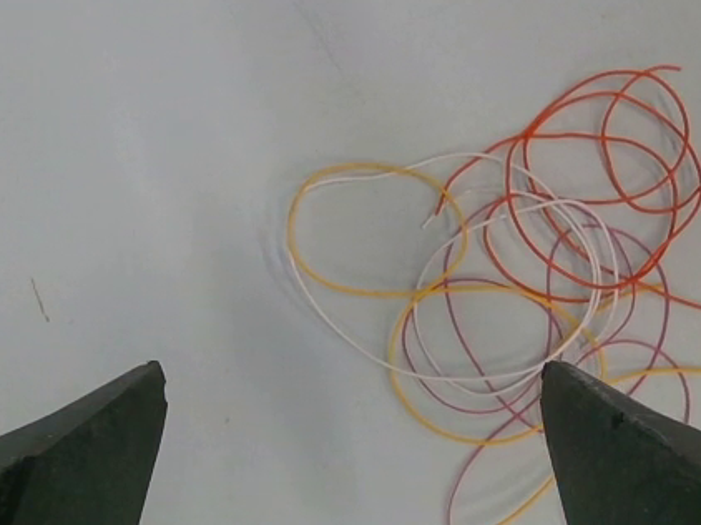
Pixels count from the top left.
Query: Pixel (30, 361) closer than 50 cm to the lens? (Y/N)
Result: Y
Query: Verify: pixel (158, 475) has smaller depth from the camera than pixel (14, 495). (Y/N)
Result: N
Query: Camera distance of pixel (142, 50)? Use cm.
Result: The image puts pixel (142, 50) at a depth of 36.4 cm.
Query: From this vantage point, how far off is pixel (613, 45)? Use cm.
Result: In this image, the depth of pixel (613, 45) is roughly 33.2 cm.
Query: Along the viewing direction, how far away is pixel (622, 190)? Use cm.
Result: The camera is separated from pixel (622, 190) by 32.2 cm.
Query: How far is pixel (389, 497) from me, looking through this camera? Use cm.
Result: The estimated depth of pixel (389, 497) from the camera is 31.7 cm.
